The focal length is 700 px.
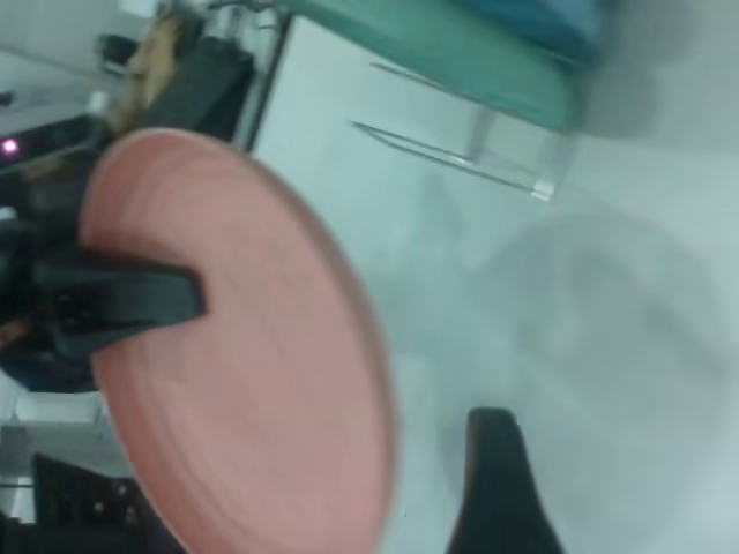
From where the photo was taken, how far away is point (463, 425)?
0.440 metres

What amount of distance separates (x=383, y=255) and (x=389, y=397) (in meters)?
0.324

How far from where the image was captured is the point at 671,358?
321 mm

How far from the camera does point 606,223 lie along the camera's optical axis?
36.6cm

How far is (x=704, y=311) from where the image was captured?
1.018 ft

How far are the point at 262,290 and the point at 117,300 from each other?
77mm

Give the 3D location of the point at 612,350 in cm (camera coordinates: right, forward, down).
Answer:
(12.4, 35.0, 3.3)

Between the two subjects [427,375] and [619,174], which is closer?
[619,174]

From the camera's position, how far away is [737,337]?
0.296 m

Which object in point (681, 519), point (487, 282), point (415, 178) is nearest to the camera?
point (681, 519)

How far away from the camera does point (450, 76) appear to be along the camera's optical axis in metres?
0.310

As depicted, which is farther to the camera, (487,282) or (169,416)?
(487,282)

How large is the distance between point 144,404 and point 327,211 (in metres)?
0.335

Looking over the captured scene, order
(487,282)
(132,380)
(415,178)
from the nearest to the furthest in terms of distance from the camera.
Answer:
(132,380) → (487,282) → (415,178)

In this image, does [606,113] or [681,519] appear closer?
[681,519]

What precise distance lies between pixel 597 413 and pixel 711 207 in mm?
112

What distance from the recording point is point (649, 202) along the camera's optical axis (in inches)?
13.59

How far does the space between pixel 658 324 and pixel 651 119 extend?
0.104m

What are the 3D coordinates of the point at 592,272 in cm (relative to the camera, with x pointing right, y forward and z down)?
(12.0, 36.9, -0.5)

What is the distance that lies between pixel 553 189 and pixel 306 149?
367 mm

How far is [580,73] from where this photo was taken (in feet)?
1.301

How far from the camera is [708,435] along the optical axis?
0.299 metres

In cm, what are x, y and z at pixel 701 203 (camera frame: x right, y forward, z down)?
(15.3, 32.1, -3.6)
